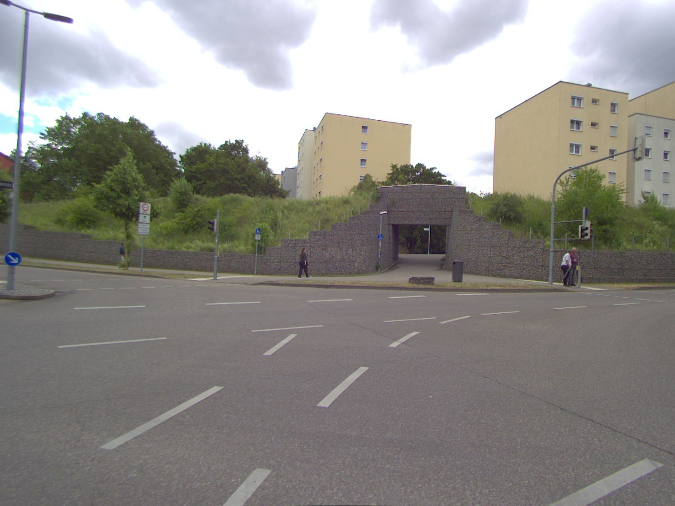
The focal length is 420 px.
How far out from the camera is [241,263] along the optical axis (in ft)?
90.5

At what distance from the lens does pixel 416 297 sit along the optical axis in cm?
1309

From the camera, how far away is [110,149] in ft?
191

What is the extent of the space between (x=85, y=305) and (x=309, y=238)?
17.4 metres

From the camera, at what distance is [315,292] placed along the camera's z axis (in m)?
14.4

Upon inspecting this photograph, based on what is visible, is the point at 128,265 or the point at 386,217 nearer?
the point at 128,265

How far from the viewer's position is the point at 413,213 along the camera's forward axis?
32274 mm

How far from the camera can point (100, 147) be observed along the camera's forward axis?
5628 centimetres

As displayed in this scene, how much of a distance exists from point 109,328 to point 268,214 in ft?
83.6

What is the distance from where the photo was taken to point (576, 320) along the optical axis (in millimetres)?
9302

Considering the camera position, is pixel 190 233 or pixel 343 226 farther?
pixel 190 233

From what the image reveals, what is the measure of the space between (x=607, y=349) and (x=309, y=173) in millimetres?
74604

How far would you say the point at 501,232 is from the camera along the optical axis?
2494cm

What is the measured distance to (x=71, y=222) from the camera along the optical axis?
38660 mm

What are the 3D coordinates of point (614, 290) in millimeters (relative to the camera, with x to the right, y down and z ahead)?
(11089, 1454, 16418)

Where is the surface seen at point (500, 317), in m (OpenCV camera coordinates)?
(3.71, 1.41, 9.36)

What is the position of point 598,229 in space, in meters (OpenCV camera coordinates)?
(17.14, -1.49, 26.97)

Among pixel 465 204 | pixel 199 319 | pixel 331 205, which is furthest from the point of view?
pixel 331 205

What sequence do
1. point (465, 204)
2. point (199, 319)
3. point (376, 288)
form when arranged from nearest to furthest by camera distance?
point (199, 319)
point (376, 288)
point (465, 204)

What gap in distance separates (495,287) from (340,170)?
5217 cm

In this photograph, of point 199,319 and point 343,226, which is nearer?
point 199,319

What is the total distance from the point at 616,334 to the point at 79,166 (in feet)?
207

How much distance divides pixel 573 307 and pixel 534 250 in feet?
44.6
